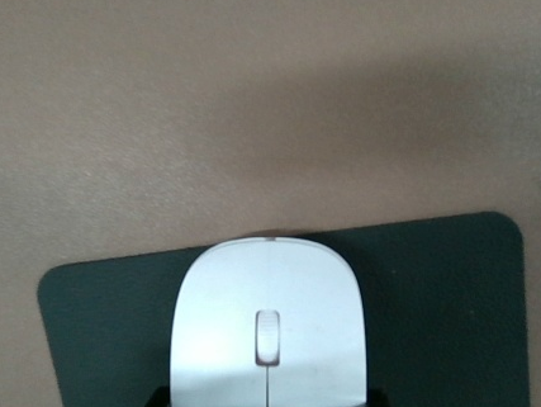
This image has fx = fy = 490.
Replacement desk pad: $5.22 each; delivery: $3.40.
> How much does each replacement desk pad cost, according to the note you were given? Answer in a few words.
$5.22 each
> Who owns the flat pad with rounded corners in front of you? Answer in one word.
Unknown
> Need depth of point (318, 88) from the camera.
Its depth is about 15.9 cm.
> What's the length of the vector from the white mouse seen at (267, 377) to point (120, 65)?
approx 10.9 cm
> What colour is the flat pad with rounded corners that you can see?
The pad is a very dark green, close to black.
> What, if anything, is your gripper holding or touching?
A white computer mouse is between the dark tips of my gripper, and I seem to be holding or touching it.
